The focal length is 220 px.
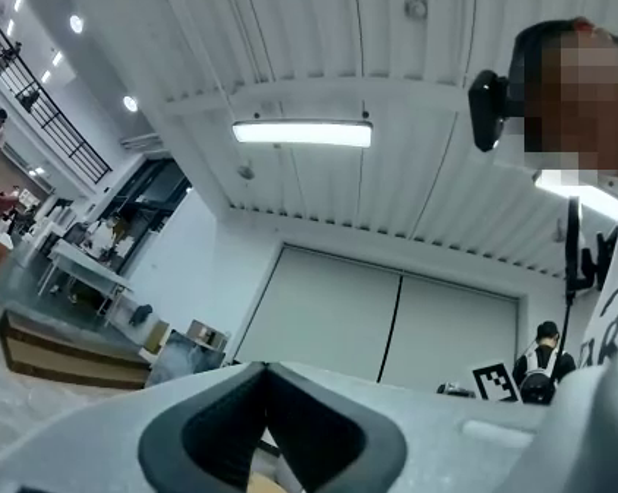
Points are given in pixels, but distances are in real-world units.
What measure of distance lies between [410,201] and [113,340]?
3885 mm

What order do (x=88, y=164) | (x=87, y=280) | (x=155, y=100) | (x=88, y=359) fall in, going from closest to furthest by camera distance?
(x=88, y=359), (x=155, y=100), (x=87, y=280), (x=88, y=164)

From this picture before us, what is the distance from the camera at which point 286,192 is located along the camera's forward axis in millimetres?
2892

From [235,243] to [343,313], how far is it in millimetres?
1914

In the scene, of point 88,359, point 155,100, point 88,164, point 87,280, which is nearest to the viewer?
point 88,359

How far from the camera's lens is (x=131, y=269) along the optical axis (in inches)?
142.02

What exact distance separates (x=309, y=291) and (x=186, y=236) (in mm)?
2380

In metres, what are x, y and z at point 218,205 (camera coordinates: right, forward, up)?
(-1.457, 3.374, 0.690)

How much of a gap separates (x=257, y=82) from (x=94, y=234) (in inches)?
121.69

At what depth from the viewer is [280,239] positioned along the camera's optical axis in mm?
3288

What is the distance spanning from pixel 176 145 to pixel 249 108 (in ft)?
3.707

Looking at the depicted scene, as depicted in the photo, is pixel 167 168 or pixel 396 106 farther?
pixel 167 168

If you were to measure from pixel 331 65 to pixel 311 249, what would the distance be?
2.374 m

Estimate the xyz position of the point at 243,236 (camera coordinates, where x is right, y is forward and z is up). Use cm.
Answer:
(-102.2, 336.5, 16.8)

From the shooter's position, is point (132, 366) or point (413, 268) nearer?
point (132, 366)

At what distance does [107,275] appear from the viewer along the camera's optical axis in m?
2.176

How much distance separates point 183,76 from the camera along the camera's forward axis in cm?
167.8

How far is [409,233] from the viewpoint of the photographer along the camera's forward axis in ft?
9.257

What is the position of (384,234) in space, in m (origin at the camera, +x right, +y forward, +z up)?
(1.029, 3.016, 0.160)

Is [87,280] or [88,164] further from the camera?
[88,164]

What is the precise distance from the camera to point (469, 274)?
8.597 ft

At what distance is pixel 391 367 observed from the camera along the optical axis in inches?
92.92

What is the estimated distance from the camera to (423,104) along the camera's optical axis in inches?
54.40
